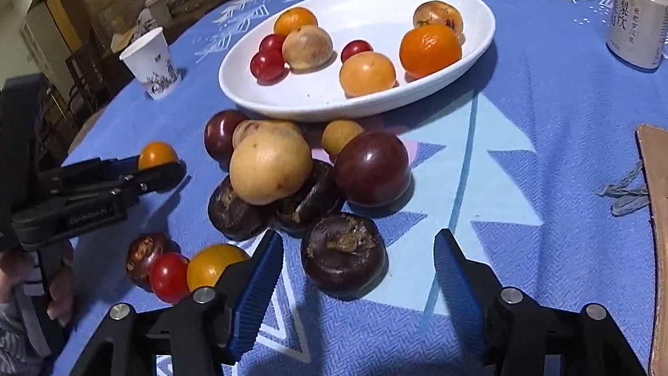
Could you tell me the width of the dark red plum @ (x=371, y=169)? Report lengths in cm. About 3.9 cm
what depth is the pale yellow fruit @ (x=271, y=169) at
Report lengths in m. About 0.140 m
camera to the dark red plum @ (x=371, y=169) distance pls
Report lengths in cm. About 14.6 cm
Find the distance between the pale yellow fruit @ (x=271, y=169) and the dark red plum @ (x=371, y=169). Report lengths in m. About 0.048 m
